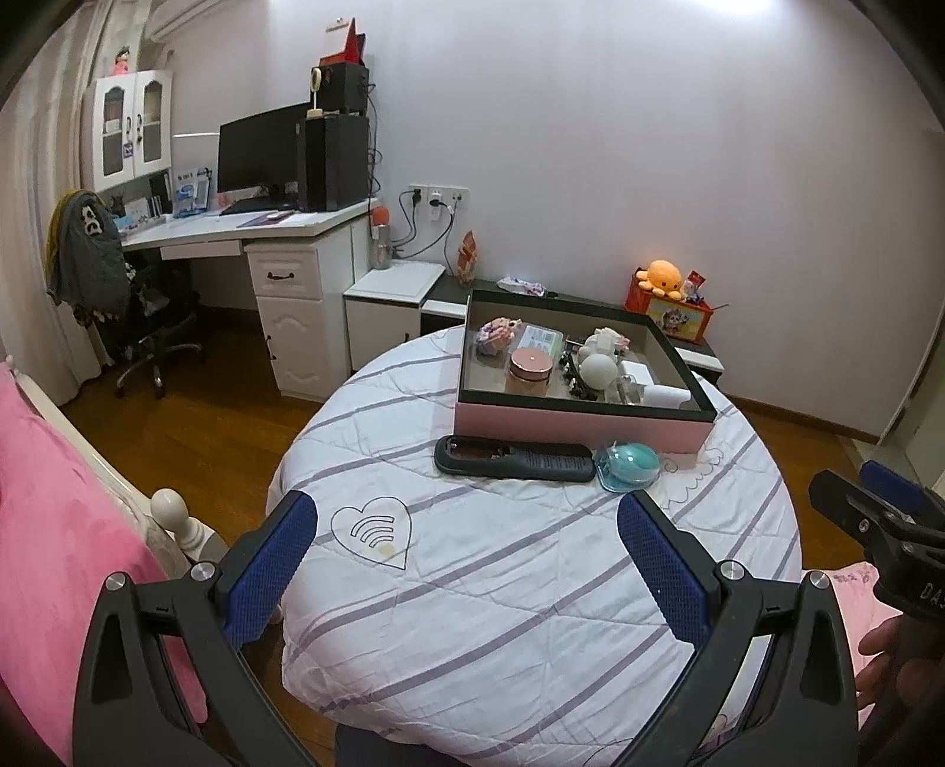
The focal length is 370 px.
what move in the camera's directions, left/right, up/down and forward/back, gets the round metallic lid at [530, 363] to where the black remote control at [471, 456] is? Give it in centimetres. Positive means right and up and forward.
[-6.1, -8.7, -4.7]
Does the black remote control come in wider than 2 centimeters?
yes
